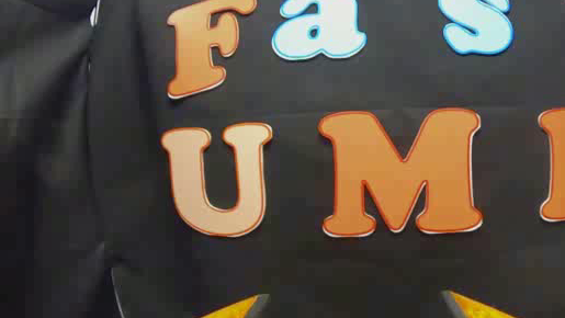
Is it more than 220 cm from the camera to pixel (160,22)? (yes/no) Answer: No
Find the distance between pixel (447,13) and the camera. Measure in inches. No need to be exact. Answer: 27 in
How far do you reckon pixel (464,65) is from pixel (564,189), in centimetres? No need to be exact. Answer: 37 cm
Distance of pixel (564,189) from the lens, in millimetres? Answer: 529 mm
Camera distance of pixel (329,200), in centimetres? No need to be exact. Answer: 74 cm
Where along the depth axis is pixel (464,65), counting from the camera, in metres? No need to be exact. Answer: 0.66 m
